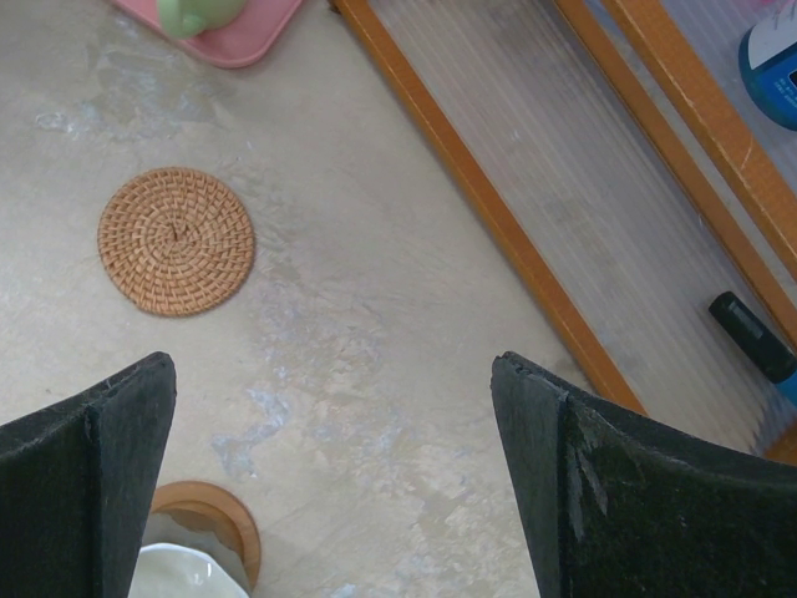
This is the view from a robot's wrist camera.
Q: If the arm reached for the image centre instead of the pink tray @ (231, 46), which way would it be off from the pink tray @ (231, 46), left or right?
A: Right.
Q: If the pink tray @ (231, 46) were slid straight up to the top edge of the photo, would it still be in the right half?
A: No.
